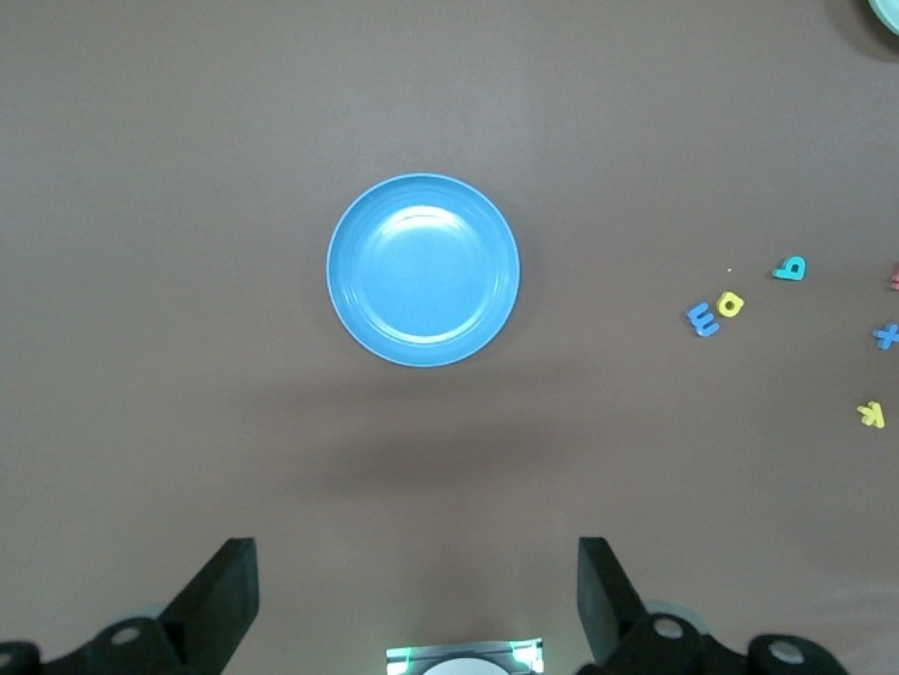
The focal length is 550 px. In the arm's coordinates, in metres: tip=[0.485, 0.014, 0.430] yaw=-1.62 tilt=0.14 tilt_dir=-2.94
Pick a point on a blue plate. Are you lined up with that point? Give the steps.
Blue plate: at (423, 253)
Going straight down, the gripper lands at: (430, 314)
Gap right in the image ≈ -0.006 m
Gap up in the image ≈ 0.064 m
Image right, in the arm's axes = (cos(yaw), sin(yaw)) = (cos(-1.62), sin(-1.62)) = (-0.049, -0.999)
Image up, in the arm's axes = (-sin(yaw), cos(yaw)) = (0.999, -0.049)
Move = gap right * image right + gap up * image up = -0.006 * (-0.049, -0.999) + 0.064 * (0.999, -0.049) = (0.064, 0.003) m
New position = tip + move = (0.485, 0.014) + (0.064, 0.003) = (0.549, 0.017) m
Length of the move = sqrt(0.064^2 + 0.003^2) = 0.064 m
Lined up (within 0.02 m)? 0.064 >= 0.02, so no
